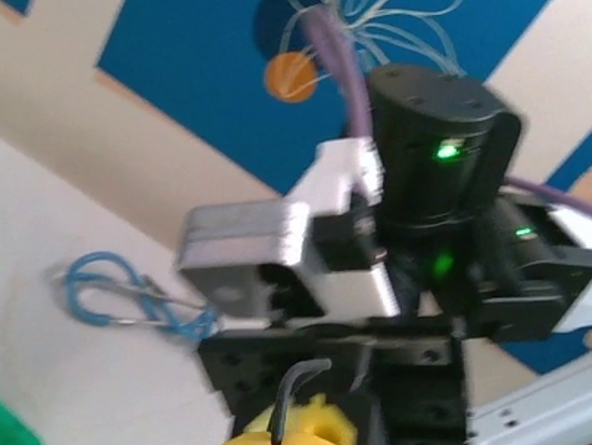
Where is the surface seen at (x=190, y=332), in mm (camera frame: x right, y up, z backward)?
(-113, -118, -611)

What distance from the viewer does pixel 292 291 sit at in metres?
0.185

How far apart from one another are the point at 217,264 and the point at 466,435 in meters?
0.114

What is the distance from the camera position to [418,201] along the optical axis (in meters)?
0.248

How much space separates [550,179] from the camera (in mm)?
679

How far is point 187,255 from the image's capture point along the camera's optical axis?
6.98 inches

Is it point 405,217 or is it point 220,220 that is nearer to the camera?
point 220,220

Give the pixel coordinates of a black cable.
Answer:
(289, 400)

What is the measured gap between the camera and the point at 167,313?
2.025 feet

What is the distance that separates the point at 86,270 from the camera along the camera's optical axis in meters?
0.618

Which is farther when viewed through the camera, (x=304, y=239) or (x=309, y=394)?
(x=309, y=394)

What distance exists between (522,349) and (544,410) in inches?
13.13

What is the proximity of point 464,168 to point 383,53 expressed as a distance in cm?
46.3

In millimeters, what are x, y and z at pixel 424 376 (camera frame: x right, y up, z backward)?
(47, -56, -211)

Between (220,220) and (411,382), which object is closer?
(220,220)

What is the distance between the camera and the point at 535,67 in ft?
2.114

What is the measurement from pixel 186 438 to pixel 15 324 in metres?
0.191

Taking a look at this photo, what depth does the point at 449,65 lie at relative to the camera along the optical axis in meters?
0.663
